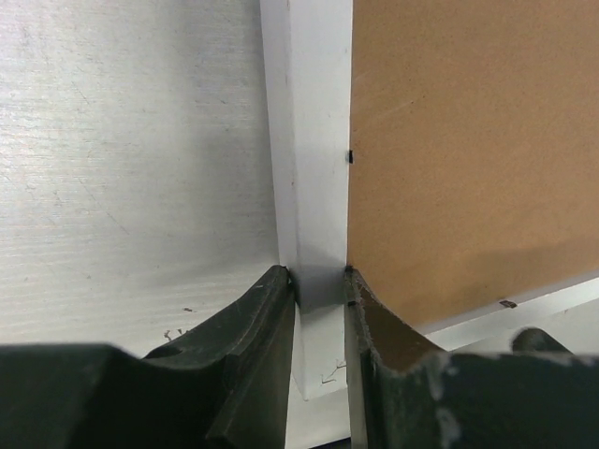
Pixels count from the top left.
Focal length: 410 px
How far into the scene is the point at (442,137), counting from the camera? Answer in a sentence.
Seen from the camera, the point at (442,137) lies at a depth of 14.0cm.
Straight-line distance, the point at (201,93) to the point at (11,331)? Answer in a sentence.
Going straight from the point at (201,93) to the point at (11,331) covers 11.0cm.
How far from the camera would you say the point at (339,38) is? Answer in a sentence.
The point at (339,38) sits 10.9cm from the camera.
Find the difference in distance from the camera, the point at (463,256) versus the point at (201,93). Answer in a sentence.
Along the optical axis, the point at (463,256) is offset behind the point at (201,93) by 4.2cm.
